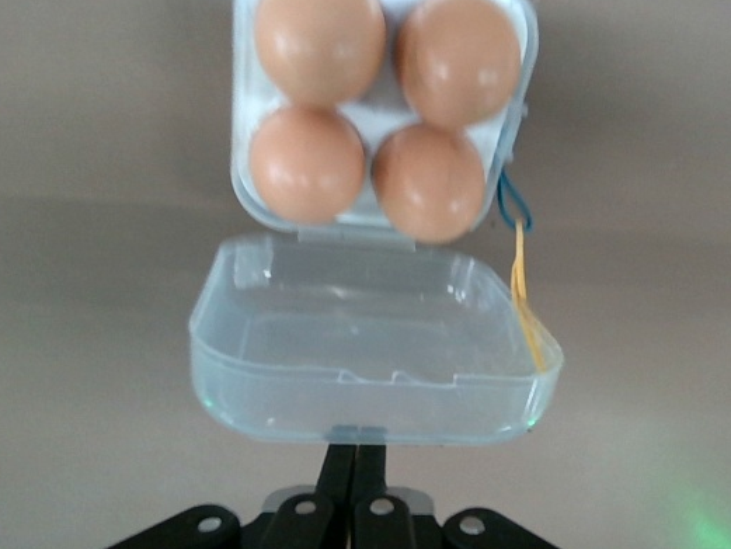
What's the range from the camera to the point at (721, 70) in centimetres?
22.5 cm
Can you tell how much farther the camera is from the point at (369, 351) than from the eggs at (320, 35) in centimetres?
3.9 cm
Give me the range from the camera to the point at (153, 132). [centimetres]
22.1 cm
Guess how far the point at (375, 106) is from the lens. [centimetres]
20.0 cm
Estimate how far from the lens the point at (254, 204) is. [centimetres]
22.8 cm
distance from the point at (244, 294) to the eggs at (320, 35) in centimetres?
10.7 cm
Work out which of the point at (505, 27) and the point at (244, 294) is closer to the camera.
The point at (505, 27)
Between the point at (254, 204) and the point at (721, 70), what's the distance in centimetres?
20.9 cm
